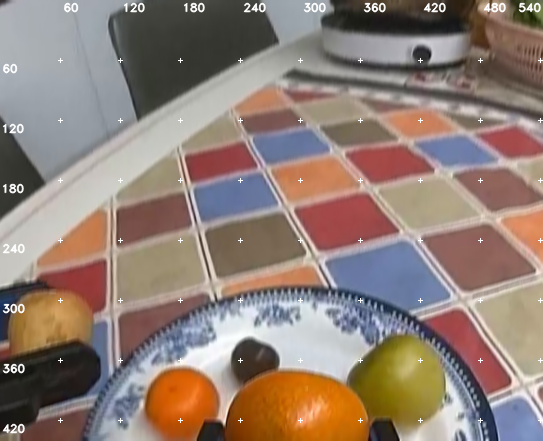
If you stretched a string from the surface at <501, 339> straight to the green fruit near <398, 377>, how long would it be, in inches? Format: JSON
{"result_in": 4.1}
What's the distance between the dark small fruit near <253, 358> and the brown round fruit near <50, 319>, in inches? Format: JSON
{"result_in": 5.4}
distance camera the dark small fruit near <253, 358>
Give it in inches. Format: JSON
{"result_in": 9.8}
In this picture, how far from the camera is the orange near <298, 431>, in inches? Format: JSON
{"result_in": 4.0}
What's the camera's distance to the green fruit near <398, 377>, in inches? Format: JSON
{"result_in": 7.9}
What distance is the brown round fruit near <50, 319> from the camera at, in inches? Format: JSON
{"result_in": 5.2}
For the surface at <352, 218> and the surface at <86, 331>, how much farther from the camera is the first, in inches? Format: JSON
{"result_in": 9.4}
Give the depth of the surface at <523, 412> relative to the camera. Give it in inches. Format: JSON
{"result_in": 8.6}
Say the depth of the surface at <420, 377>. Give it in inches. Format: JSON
{"result_in": 7.9}
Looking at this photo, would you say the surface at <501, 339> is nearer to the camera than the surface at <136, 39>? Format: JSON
{"result": true}
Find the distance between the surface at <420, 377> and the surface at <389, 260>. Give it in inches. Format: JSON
{"result_in": 5.6}
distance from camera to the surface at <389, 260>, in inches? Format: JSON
{"result_in": 13.1}
